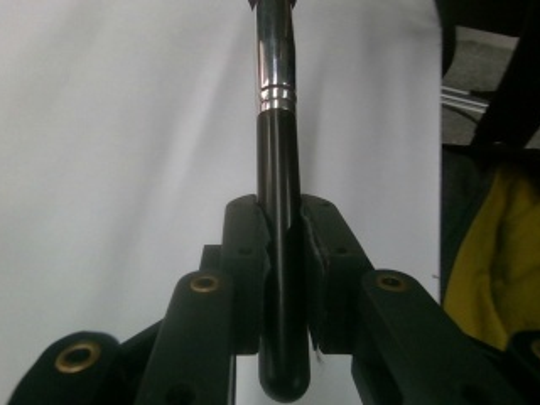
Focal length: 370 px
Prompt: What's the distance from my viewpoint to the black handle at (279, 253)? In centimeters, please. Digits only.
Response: 8.6

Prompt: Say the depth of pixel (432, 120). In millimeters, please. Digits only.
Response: 260

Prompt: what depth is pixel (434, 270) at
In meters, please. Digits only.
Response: 0.200

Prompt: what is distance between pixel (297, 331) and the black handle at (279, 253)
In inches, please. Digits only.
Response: 0.7

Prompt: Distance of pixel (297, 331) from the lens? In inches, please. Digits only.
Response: 3.3

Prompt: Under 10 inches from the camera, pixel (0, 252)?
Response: Yep

